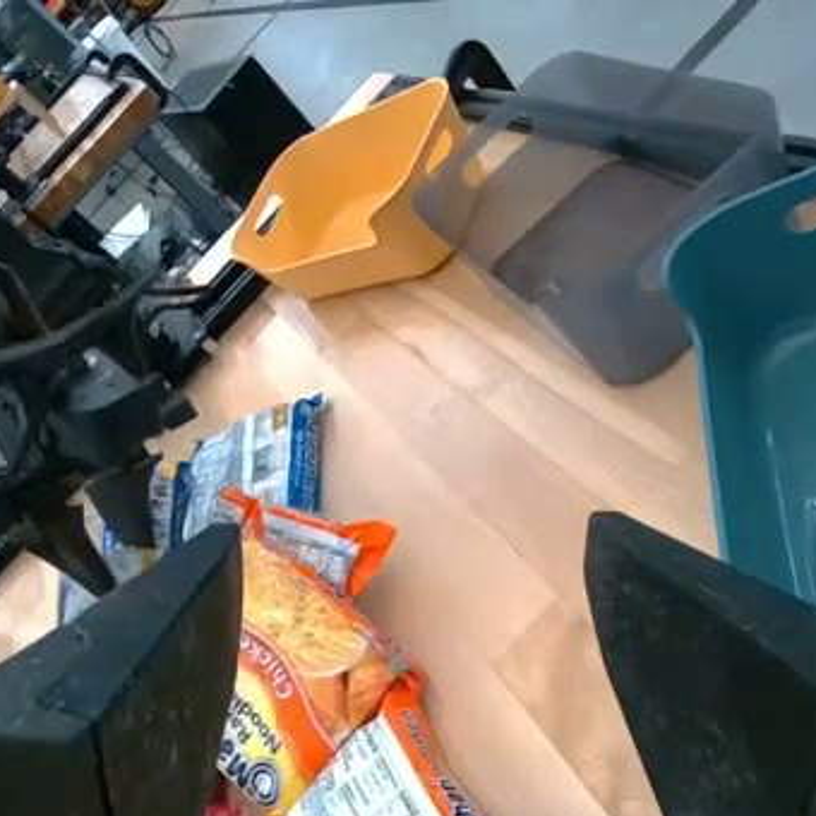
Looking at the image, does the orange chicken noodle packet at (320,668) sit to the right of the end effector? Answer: Nope
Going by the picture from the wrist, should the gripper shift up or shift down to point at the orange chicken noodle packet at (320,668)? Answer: Down
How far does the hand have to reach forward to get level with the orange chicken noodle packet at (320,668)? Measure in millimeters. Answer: 207 mm
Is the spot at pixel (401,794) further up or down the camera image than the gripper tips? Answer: Down
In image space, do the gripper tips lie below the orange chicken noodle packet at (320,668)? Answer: Nope
